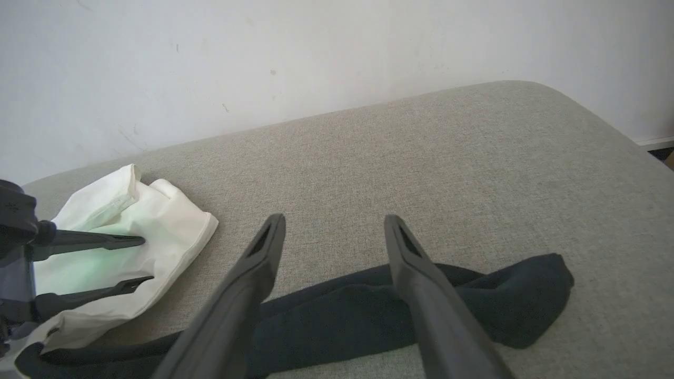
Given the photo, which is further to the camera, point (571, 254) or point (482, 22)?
point (482, 22)

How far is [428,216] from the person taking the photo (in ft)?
0.730

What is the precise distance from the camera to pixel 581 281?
169 mm

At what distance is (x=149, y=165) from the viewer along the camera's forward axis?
401mm

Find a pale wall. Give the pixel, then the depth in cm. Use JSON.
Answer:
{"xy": [316, 53], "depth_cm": 46.5}

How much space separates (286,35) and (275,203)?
0.334 m

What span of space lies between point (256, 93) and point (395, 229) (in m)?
0.504

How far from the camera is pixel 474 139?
288 mm

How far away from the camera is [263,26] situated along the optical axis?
0.435m

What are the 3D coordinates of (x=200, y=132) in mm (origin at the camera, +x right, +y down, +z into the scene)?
(-303, -125, 581)

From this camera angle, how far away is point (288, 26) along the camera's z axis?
1.429 feet

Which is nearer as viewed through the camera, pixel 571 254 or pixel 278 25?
pixel 571 254

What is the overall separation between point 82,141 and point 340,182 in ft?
2.288

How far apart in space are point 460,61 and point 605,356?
1.567 ft

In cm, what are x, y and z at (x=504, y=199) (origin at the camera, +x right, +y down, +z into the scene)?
(14.7, 1.0, 22.3)

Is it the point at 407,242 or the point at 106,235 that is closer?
the point at 407,242

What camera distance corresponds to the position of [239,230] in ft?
0.822

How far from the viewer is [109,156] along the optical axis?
62.7cm
